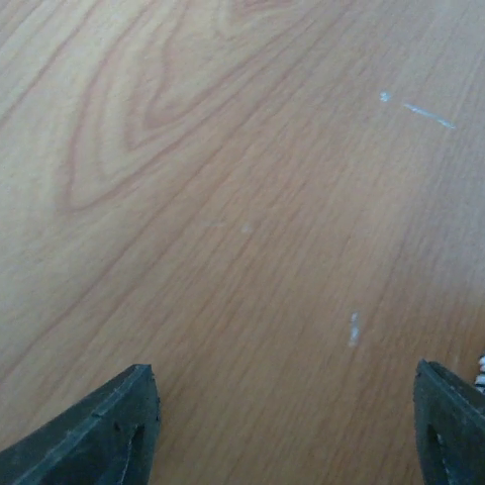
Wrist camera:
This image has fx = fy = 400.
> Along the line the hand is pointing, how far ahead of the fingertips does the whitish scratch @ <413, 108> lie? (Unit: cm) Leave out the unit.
9.1
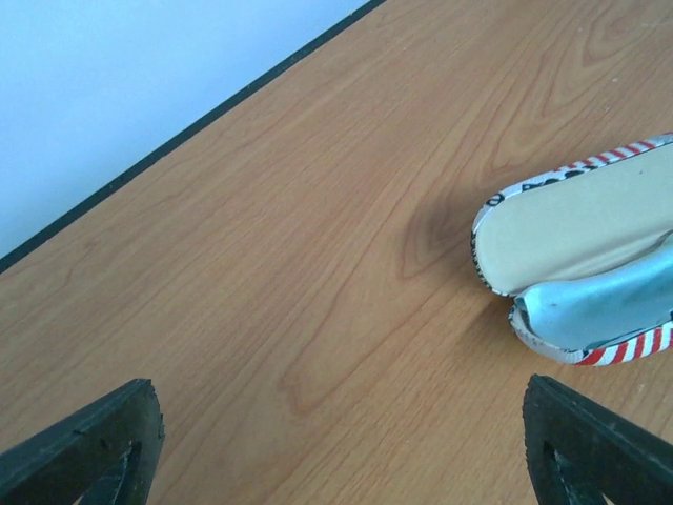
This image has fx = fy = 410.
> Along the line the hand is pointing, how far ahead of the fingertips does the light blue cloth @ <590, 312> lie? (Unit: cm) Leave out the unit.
9.8
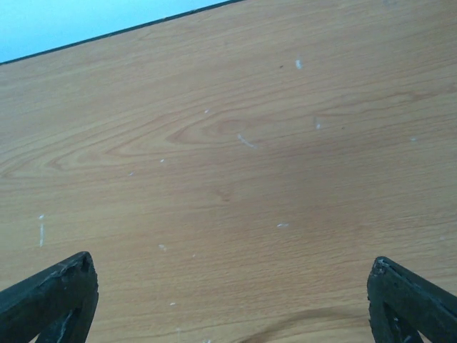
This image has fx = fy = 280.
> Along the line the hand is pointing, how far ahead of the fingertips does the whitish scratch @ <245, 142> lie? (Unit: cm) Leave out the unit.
17.9
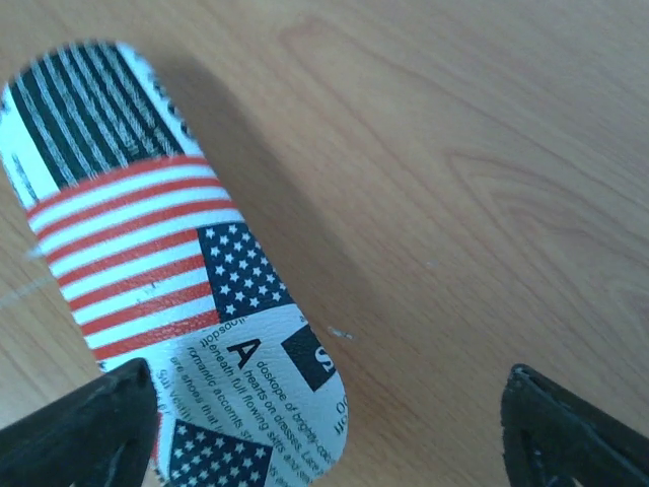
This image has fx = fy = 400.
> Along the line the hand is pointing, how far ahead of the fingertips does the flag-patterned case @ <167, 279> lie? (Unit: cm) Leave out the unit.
1.9
